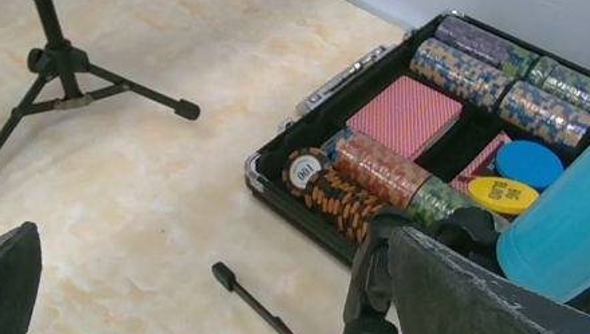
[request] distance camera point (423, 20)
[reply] 25.8 in
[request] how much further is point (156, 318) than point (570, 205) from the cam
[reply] 8.2 in
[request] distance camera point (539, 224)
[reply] 8.1 in
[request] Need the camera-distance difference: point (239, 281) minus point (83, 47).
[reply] -6.9 in
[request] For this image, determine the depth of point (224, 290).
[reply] 16.5 in
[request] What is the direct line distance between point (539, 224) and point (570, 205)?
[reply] 0.6 in
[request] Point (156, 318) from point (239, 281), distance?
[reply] 2.6 in
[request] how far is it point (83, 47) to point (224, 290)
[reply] 13.0 in
